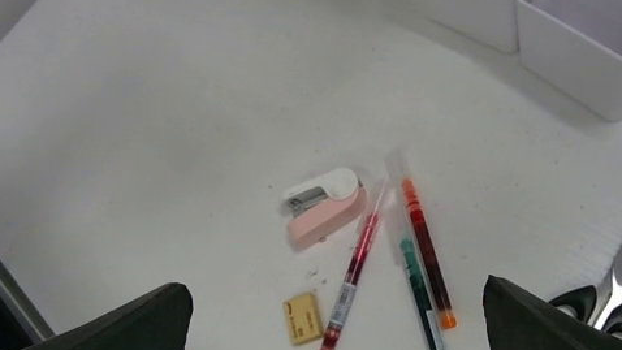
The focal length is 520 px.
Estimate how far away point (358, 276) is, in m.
0.369
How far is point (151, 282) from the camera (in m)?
0.431
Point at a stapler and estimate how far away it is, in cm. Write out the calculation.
Pixel: (323, 203)
Opposite edges: (287, 224), (360, 183)
Apparent size = √((360 − 287)² + (224 − 183)²) = 84 px
Actual size ≈ 6.2 cm
Depth = focal length × actual size ÷ apparent size = 520 × 6.2 ÷ 84 = 38.4 cm
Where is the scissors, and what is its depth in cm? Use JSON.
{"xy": [601, 306], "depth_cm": 31.5}
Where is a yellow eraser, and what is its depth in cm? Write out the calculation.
Pixel: (301, 310)
Opposite edges: (297, 296), (308, 341)
Apparent size = √((308 − 297)² + (341 − 296)²) = 46 px
Actual size ≈ 3.3 cm
Depth = focal length × actual size ÷ apparent size = 520 × 3.3 ÷ 46 = 37.3 cm
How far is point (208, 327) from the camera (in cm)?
39.9
